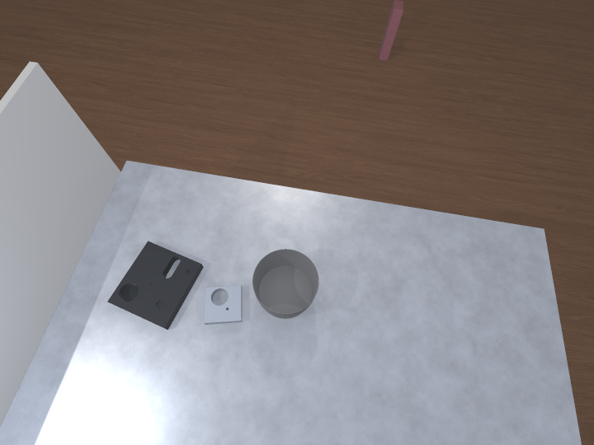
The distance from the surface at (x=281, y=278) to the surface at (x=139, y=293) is 38.5cm.
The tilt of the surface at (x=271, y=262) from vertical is 4°.
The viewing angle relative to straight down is 26°.
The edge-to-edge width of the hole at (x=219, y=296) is 4.7cm.
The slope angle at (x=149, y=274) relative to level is 0°.
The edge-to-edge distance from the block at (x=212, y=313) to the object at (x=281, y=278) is 4.3cm.
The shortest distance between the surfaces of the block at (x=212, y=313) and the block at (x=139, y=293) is 4.2cm.
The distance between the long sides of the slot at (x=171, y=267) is 2.7cm.
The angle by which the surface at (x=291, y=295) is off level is 0°.
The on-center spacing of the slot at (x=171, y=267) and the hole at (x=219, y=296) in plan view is 16.2cm.
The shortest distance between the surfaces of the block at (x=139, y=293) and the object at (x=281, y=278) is 16.7cm.
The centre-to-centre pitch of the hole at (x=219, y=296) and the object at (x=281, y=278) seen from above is 17.9cm.
